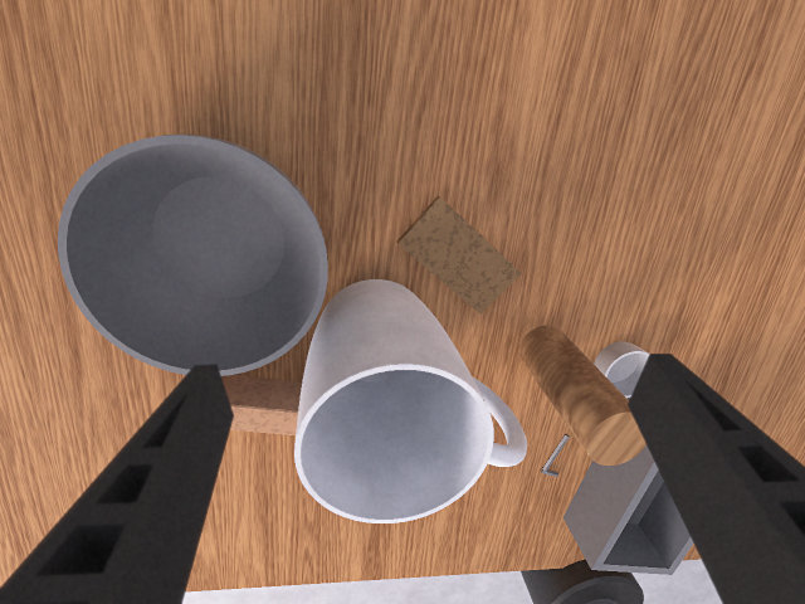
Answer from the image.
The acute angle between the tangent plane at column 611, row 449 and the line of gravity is 90°.
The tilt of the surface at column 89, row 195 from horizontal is 84°.
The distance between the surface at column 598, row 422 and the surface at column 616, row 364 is 10.9 centimetres.
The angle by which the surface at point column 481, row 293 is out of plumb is 90°.
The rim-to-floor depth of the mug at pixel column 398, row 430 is 9.7 centimetres.
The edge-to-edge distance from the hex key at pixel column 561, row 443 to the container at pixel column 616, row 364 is 4.6 centimetres.
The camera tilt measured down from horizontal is 65°.
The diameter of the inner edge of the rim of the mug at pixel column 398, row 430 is 7.5 centimetres.
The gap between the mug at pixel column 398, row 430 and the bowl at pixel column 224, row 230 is 0.6 centimetres.
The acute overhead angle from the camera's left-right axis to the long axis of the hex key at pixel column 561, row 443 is 66°.
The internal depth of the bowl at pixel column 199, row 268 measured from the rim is 4.2 centimetres.
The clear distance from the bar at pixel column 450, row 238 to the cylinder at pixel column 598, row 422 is 3.7 centimetres.
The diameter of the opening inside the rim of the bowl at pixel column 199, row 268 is 10.2 centimetres.
